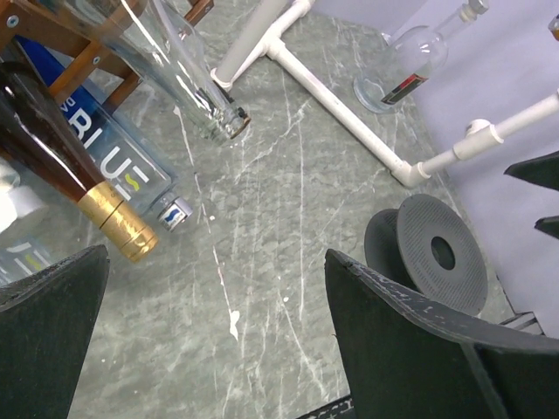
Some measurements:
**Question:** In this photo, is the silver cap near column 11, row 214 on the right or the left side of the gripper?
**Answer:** Left.

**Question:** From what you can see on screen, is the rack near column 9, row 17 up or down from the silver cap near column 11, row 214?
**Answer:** Up.

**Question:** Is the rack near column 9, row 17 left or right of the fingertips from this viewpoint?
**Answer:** Left.

